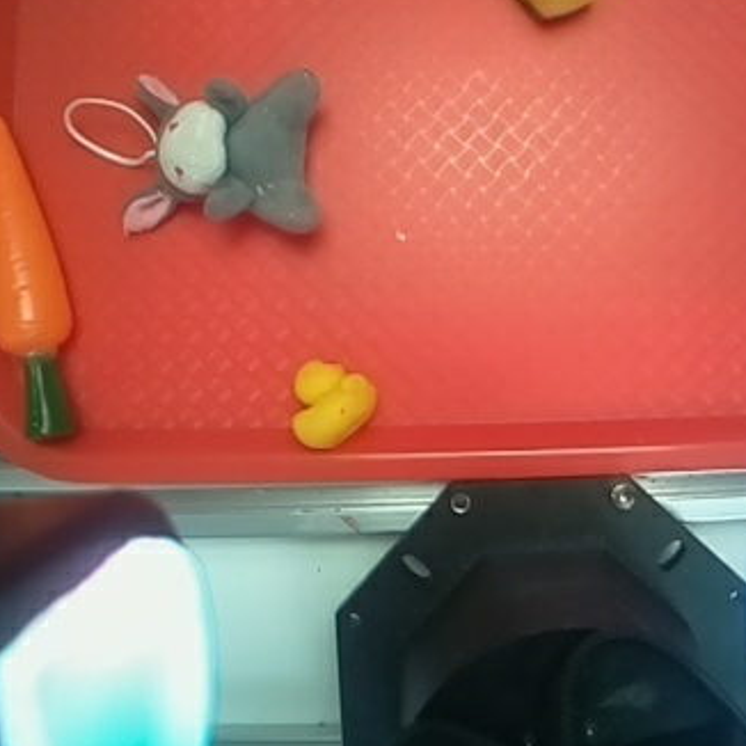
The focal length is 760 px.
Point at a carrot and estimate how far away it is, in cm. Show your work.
Position in the image: (19, 264)
Opposite edges: (5, 125), (45, 440)
Size in the image = √((45 - 5)² + (440 - 125)²) = 318 px
Real size ≈ 12.1 cm
Depth = focal length · real size / size in the image = 760 · 12.1 / 318 = 28.9 cm
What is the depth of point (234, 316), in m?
0.288
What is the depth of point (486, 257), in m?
0.292
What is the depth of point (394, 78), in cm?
29.6
